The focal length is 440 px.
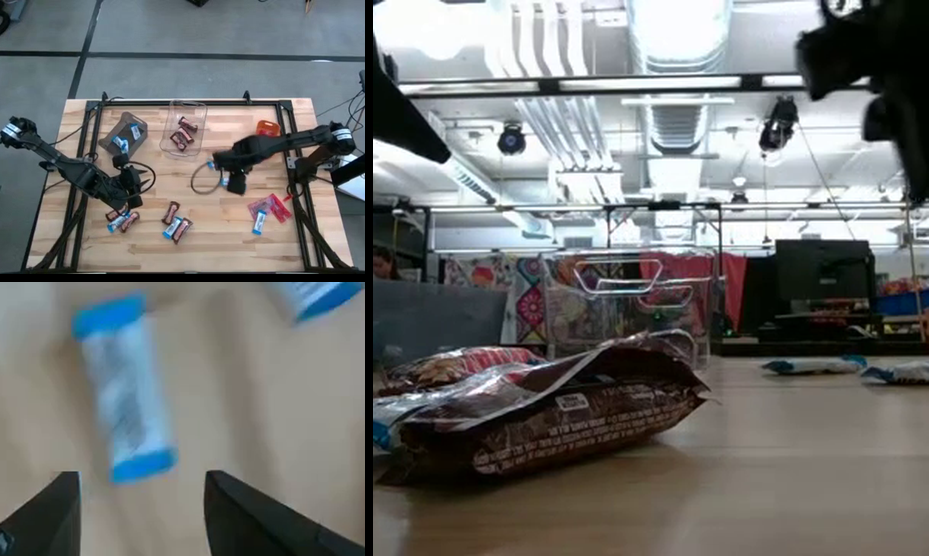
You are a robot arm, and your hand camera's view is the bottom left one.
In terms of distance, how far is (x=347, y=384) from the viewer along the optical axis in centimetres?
25.2

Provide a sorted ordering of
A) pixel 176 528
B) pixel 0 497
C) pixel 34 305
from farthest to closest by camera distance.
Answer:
pixel 176 528 > pixel 0 497 > pixel 34 305

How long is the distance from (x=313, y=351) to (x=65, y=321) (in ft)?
0.427

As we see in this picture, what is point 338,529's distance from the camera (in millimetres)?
280

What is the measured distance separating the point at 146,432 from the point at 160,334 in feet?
0.167

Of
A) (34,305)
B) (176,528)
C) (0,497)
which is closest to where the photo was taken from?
(34,305)

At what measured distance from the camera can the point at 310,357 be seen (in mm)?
244

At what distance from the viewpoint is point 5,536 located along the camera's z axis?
67mm

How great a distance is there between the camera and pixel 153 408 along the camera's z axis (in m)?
0.224

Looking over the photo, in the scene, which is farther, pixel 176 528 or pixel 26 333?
pixel 176 528

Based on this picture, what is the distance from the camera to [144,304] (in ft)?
0.716

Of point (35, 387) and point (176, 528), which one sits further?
point (176, 528)

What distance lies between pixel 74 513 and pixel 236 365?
0.167m

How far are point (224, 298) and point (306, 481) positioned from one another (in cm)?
11.5

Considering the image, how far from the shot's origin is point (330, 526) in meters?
0.278

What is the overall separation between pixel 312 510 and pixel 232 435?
70 mm

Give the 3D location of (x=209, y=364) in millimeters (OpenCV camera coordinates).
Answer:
(13, -29, 236)

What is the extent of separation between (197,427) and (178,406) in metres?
0.016

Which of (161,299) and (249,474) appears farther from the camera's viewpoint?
(249,474)

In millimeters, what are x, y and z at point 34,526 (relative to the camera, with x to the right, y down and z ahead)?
(-25, 18, 72)

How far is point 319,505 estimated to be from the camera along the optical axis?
27.2 centimetres

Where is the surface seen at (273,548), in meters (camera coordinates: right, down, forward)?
(0.014, 0.021, 0.075)

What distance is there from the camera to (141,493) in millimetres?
252
